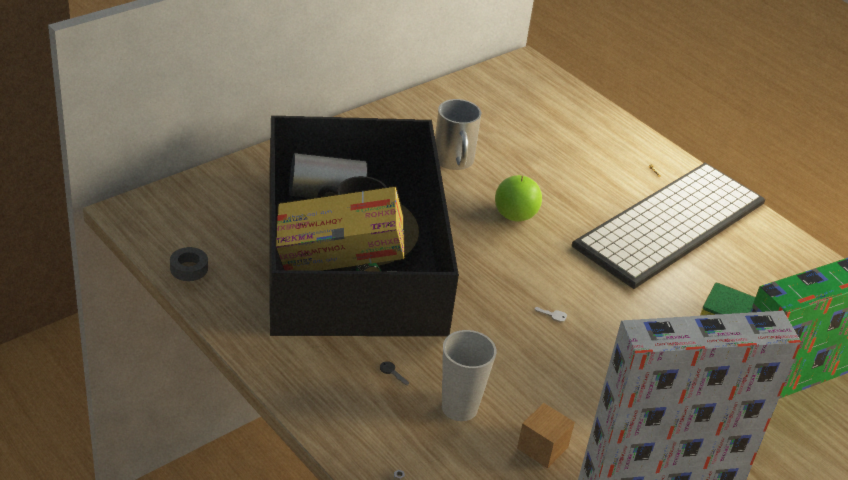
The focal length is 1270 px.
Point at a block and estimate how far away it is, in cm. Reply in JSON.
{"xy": [545, 435], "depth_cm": 165.4}
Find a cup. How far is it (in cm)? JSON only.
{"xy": [462, 378], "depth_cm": 166.2}
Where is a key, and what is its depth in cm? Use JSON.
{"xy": [390, 369], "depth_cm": 178.4}
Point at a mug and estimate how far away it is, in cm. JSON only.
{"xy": [321, 174], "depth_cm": 197.9}
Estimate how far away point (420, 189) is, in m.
2.11
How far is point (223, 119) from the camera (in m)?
2.11
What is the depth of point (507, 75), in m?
2.42
